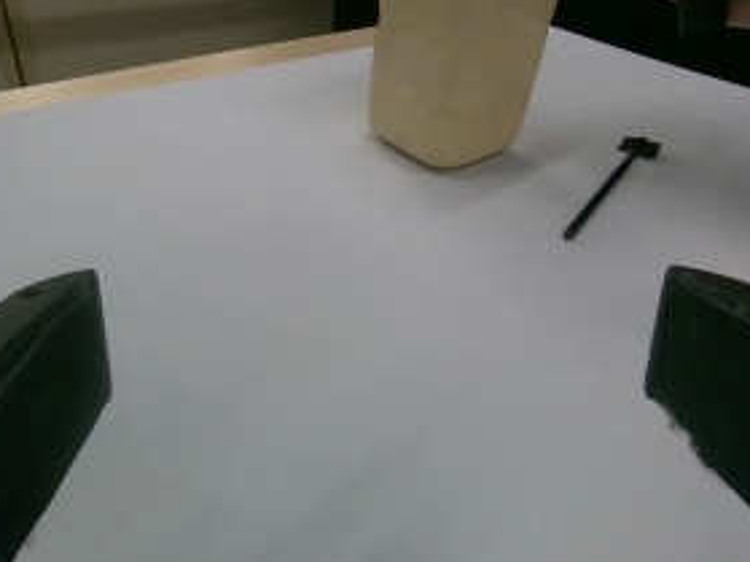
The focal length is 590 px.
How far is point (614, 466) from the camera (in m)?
0.202
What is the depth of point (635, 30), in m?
0.894
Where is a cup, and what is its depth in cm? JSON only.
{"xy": [455, 57], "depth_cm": 32.0}
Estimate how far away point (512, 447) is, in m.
0.206
